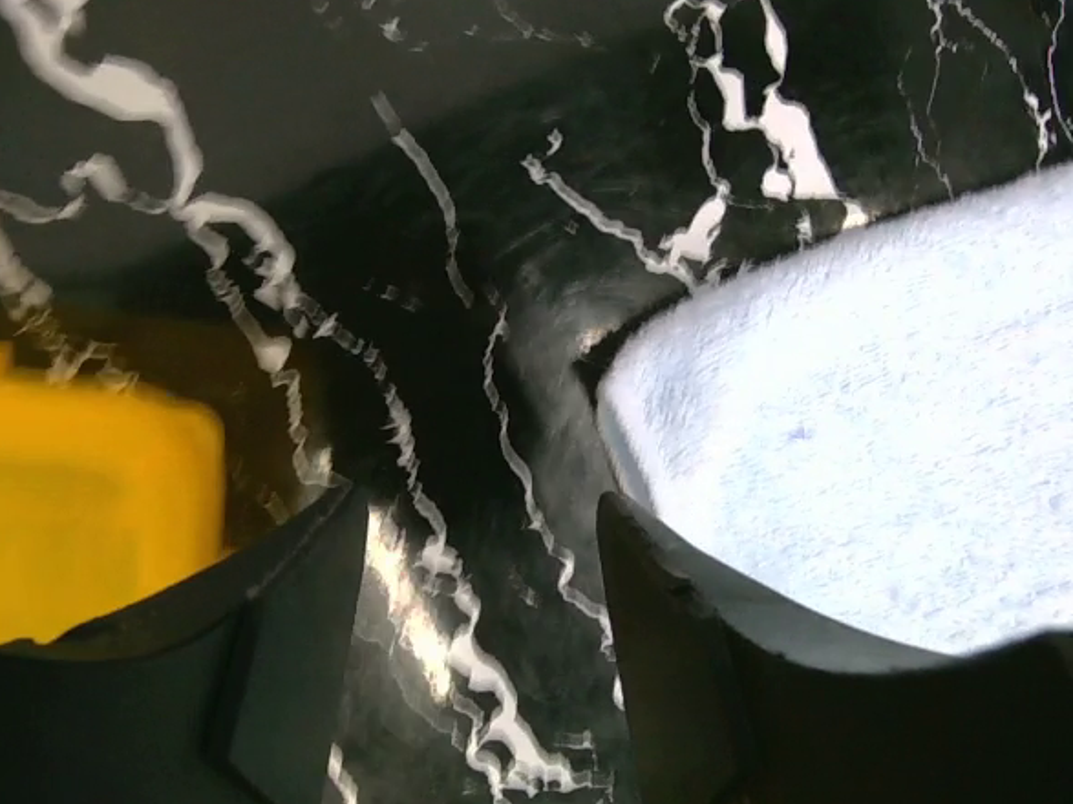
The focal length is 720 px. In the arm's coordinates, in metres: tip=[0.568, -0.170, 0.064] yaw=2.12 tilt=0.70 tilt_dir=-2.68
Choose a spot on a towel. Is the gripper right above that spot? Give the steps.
Towel: at (847, 419)
Where the gripper would land: (471, 464)
Offset right in the picture ≈ 0.102 m
Offset up in the picture ≈ 0.012 m
Picture right, in the arm's axes = (cos(yaw), sin(yaw)) = (cos(2.12), sin(2.12)) = (-0.522, 0.853)
Picture up, in the arm's axes = (-sin(yaw), cos(yaw)) = (-0.853, -0.522)
Move = offset right × picture right + offset up × picture up = 0.102 × (-0.522, 0.853) + 0.012 × (-0.853, -0.522) = (-0.063, 0.081) m
New position = tip + move = (0.568, -0.170) + (-0.063, 0.081) = (0.505, -0.089) m
Distance to move = √((-0.063)² + 0.081²) = 0.103 m
Lined up (within 0.02 m)? 0.103 ≥ 0.02, so no
